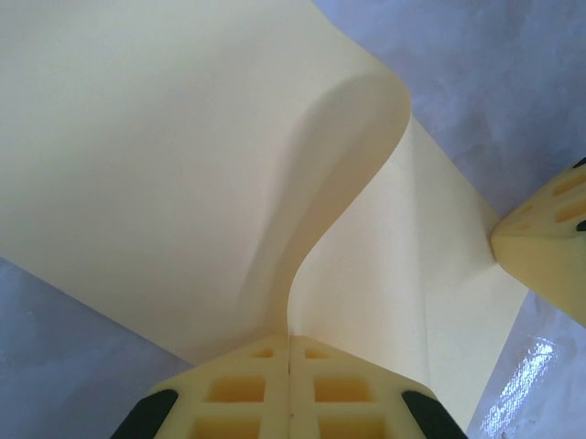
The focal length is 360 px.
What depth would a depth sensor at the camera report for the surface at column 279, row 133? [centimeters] About 9 cm
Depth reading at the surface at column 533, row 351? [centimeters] About 14 cm
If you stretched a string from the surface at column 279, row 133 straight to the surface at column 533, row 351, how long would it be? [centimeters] About 13 cm
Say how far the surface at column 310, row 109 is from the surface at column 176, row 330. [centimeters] About 7 cm
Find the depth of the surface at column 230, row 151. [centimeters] About 9 cm
